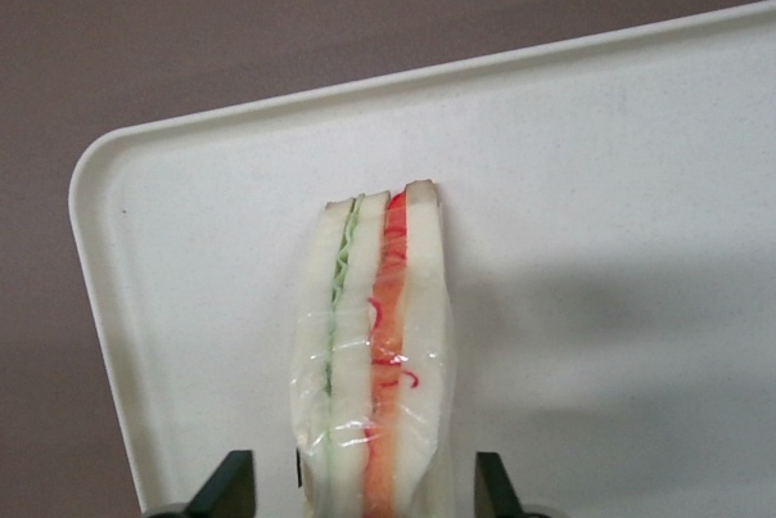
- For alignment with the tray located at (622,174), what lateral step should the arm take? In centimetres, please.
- Right by 9.5cm
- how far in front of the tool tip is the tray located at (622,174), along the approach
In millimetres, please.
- 41mm
